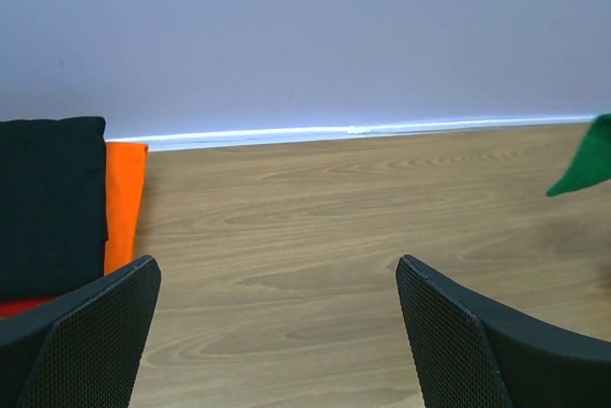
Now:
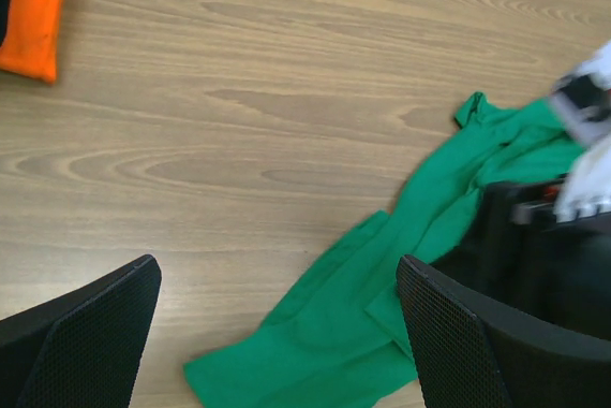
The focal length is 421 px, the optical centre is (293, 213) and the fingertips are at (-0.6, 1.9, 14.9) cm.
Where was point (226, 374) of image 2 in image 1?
out of view
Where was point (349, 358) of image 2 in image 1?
out of view
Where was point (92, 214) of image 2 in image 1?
[167, 392]
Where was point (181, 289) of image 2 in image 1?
out of view
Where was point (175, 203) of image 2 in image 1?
[225, 372]
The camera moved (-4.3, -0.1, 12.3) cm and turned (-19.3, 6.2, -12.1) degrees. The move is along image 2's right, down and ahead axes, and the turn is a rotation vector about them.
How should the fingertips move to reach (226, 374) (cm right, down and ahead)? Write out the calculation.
Same point in image 1: out of view, so can't triangulate
Depth by eye: about 29.7 cm
Right of the camera = (x - centre x) * depth / focal length = (226 - 293) * 29.7 / 421 = -4.7 cm
Down from the camera = (y - centre y) * depth / focal length = (374 - 213) * 29.7 / 421 = 11.4 cm
From the fingertips = (right, down, depth) - fingertips = (-4.7, 11.4, 29.7) - (-0.6, 1.9, 14.9) = (-4.1, 9.5, 14.8) cm
Between the fingers? no
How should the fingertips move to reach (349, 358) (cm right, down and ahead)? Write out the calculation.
Same point in image 1: out of view, so can't triangulate
Depth by eye: about 32.0 cm
Right of the camera = (x - centre x) * depth / focal length = (349 - 293) * 32.0 / 421 = 4.3 cm
Down from the camera = (y - centre y) * depth / focal length = (358 - 213) * 32.0 / 421 = 11.0 cm
From the fingertips = (right, down, depth) - fingertips = (4.3, 11.0, 32.0) - (-0.6, 1.9, 14.9) = (4.9, 9.1, 17.1) cm
Between the fingers? no
